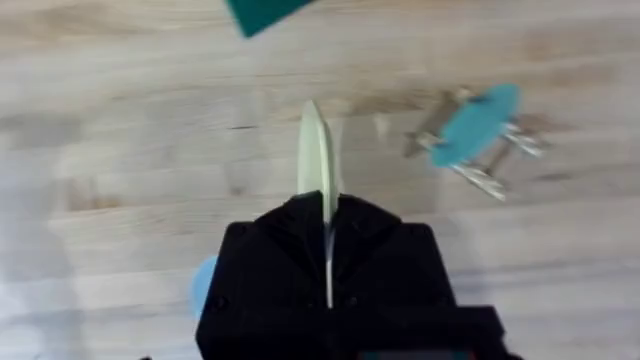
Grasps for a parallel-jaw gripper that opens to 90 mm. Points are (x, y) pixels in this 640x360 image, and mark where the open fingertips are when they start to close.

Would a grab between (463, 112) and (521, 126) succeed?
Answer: Yes

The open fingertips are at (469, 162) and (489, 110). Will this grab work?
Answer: No

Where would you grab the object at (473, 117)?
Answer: [[484, 91], [525, 110]]

